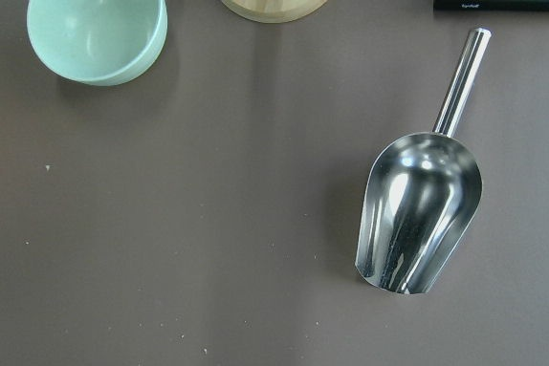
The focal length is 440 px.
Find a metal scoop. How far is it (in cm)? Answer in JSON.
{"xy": [418, 222], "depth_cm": 40.4}
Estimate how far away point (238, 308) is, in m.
0.438
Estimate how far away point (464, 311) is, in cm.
41.6
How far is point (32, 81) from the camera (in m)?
0.477
